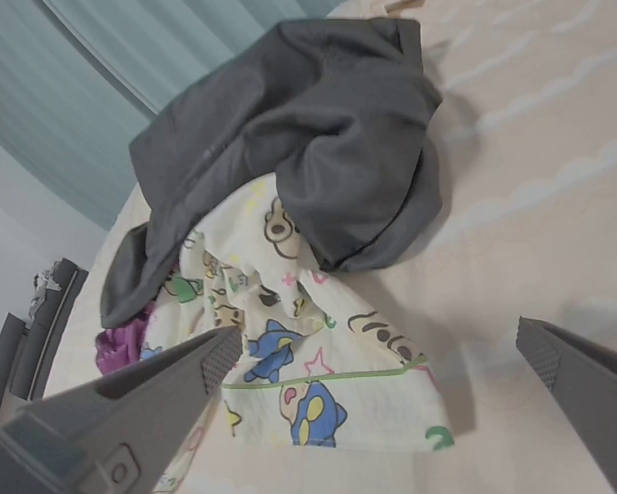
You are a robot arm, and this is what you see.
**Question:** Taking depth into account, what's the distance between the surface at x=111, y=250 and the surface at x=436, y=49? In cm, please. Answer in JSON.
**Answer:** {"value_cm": 115.8}

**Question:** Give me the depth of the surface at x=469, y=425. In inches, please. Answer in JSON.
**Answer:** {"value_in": 4.3}

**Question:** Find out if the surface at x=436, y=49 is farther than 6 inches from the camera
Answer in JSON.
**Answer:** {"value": true}

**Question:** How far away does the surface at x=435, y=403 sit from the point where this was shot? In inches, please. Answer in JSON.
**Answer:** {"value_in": 4.6}

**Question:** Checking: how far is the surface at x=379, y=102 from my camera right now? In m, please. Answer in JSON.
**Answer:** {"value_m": 0.146}

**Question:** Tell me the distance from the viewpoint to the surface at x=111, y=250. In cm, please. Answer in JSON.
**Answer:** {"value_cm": 99.8}

